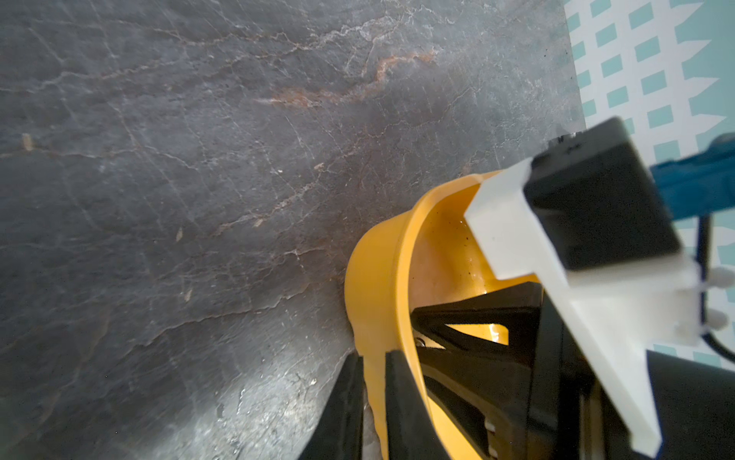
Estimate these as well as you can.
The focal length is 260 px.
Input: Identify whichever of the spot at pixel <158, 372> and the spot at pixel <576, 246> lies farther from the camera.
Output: The spot at pixel <158, 372>
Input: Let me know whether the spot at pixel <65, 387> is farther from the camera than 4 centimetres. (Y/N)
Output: Y
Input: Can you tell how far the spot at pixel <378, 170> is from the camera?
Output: ~18.3 centimetres
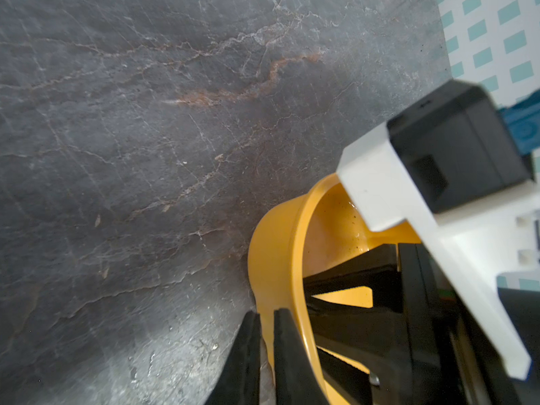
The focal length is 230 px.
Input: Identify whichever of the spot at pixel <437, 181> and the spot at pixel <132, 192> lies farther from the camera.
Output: The spot at pixel <132, 192>
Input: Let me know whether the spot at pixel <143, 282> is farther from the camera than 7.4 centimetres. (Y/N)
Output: Y
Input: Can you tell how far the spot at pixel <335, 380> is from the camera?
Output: ~13.4 centimetres
